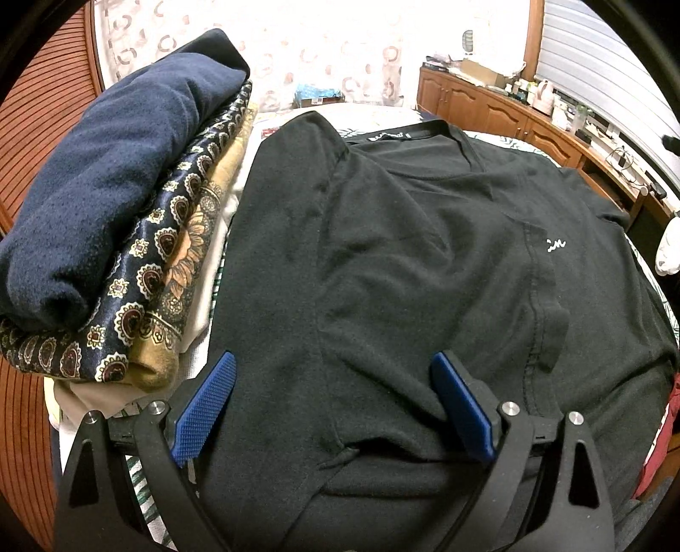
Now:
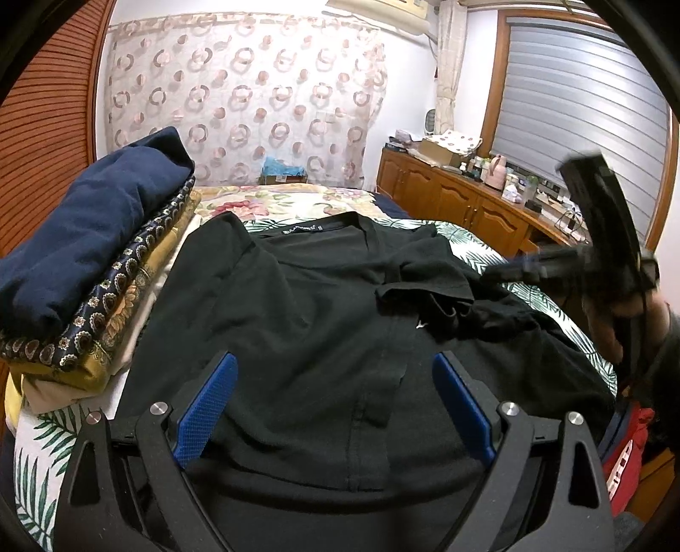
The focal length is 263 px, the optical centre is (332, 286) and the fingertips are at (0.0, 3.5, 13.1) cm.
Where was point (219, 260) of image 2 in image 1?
[315, 168]
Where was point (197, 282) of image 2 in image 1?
[290, 198]
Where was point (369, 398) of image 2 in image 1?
[544, 339]
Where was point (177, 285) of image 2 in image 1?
[259, 206]
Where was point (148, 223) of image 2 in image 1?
[206, 131]
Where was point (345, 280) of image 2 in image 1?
[465, 194]
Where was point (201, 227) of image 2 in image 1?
[275, 133]
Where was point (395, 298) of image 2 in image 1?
[523, 217]
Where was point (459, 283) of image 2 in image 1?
[574, 201]
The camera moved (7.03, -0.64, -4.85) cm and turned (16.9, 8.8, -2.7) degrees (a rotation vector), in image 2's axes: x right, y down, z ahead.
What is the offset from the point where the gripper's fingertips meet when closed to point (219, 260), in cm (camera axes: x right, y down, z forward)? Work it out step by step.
Match in image 1: (315, 168)
Lens distortion: too large to triangulate
Depth ≈ 23.7 cm
Right of the camera ≈ -10.9 cm
Down from the camera ≈ -2.5 cm
Offset = (right, down, depth) - fingertips = (-10.9, -2.5, 23.7) - (0.0, 3.5, 13.1) = (-10.9, -6.0, 10.6) cm
Between the fingers? no
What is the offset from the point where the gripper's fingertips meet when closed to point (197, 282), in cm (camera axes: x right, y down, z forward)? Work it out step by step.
Match in image 1: (290, 198)
Lens distortion: too large to triangulate
Depth ≈ 21.4 cm
Right of the camera ≈ -12.2 cm
Down from the camera ≈ -0.4 cm
Offset = (right, down, depth) - fingertips = (-12.2, -0.4, 21.4) - (0.0, 3.5, 13.1) = (-12.2, -3.9, 8.3) cm
Between the fingers? no
